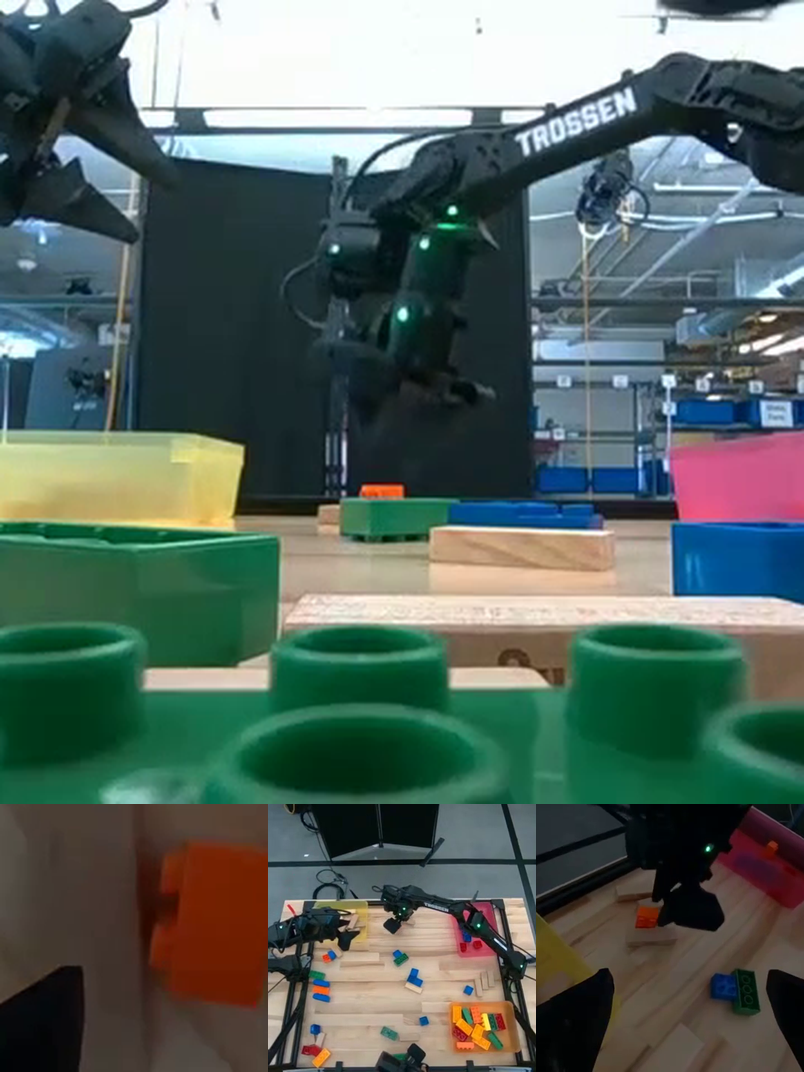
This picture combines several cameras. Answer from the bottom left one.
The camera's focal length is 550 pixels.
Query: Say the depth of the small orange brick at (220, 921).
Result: 4.4 in
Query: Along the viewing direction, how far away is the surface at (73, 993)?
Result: 3.8 in
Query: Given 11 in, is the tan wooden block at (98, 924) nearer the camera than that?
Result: yes
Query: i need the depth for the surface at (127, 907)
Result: 5.3 in
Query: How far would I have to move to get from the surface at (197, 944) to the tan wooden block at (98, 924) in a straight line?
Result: 1.2 in
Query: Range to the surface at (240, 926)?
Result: 4.4 in
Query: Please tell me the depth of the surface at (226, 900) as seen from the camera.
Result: 4.3 in
